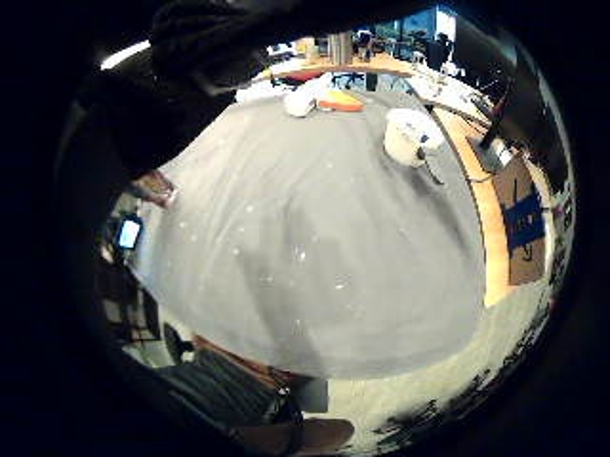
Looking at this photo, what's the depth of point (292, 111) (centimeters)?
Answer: 38.0 cm
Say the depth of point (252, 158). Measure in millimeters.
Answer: 342 mm
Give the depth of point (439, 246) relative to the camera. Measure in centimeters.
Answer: 20.8 cm
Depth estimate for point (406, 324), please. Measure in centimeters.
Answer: 16.8 cm
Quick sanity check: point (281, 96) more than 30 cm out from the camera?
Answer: Yes
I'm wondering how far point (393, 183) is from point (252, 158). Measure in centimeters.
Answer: 32.7 cm
